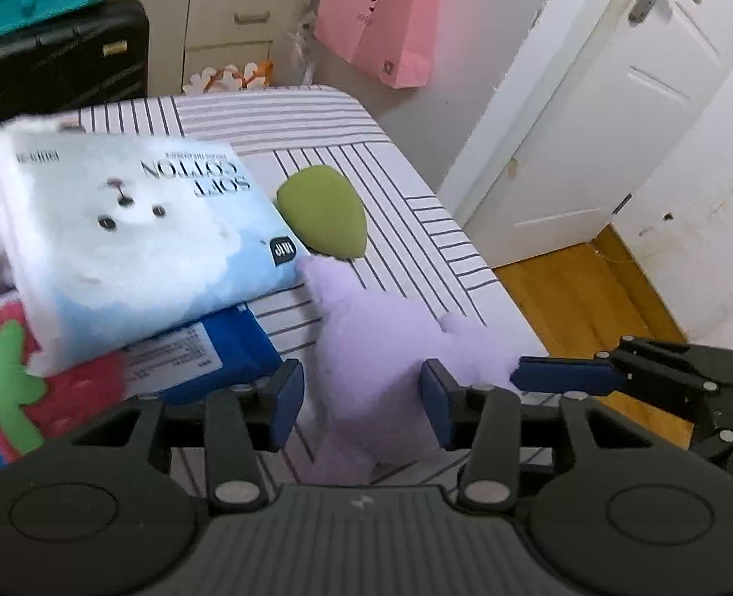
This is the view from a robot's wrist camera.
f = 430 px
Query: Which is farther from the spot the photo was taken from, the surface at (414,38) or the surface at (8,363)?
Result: the surface at (414,38)
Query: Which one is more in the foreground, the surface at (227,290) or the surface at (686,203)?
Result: the surface at (227,290)
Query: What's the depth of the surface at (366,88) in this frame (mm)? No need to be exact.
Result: around 889 millimetres
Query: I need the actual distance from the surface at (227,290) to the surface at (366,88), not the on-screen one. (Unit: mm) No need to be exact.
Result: around 868 millimetres
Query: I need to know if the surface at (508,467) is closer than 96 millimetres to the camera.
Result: yes
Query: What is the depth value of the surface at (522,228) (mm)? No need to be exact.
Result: around 1088 millimetres
